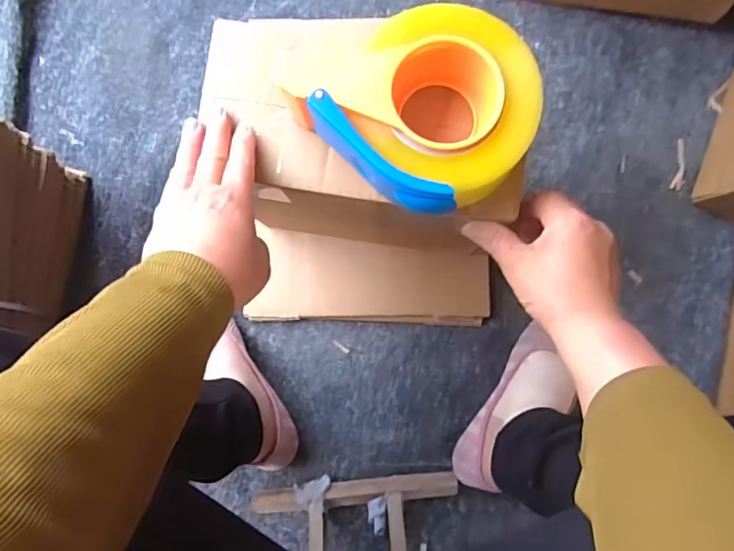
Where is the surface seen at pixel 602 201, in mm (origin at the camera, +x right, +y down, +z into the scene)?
(304, -95, 647)

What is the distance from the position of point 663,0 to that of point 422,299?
1.628 feet

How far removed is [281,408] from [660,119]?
0.61 metres

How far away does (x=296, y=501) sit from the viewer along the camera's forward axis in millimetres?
614

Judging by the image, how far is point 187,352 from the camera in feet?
0.98

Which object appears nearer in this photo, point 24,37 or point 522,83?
point 522,83

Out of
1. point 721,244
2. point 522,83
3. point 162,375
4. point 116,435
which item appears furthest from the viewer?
point 721,244

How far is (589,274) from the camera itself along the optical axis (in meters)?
0.35

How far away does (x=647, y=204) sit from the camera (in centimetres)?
64.7

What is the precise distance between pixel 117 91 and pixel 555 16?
1.930 ft

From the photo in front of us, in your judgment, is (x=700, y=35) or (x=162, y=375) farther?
(x=700, y=35)

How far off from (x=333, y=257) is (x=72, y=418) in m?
0.43

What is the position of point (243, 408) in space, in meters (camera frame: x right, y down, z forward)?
(-0.131, 0.141, 0.536)

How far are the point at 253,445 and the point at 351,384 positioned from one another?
0.14m

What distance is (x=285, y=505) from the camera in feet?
2.02

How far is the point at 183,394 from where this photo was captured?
303mm

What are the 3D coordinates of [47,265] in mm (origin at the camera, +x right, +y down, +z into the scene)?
(-385, -12, 619)

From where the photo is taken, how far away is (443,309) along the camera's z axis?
2.060ft

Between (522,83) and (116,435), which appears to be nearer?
(116,435)

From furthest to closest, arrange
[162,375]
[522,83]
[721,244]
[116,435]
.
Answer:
[721,244] > [522,83] > [162,375] > [116,435]

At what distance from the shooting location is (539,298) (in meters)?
0.36

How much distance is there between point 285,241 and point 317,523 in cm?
34.1

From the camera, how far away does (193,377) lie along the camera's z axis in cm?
31.2
